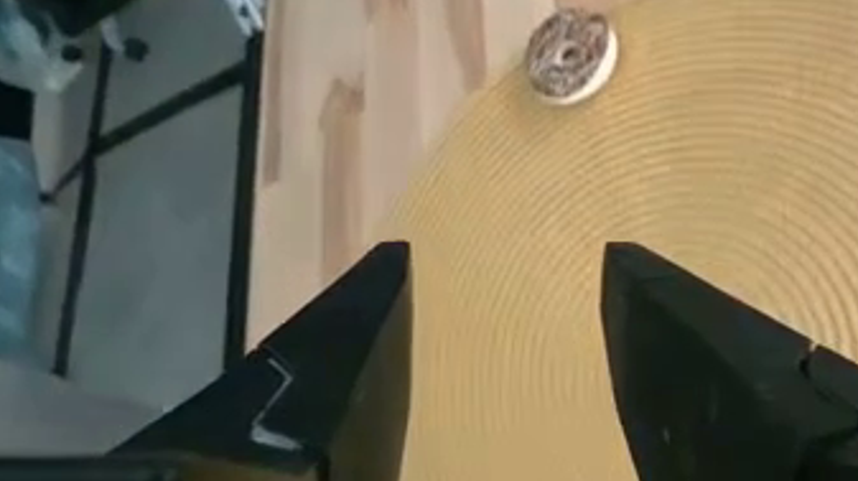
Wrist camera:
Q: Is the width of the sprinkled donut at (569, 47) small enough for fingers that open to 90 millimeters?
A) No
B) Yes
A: B
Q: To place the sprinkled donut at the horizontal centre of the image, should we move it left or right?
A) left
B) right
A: A
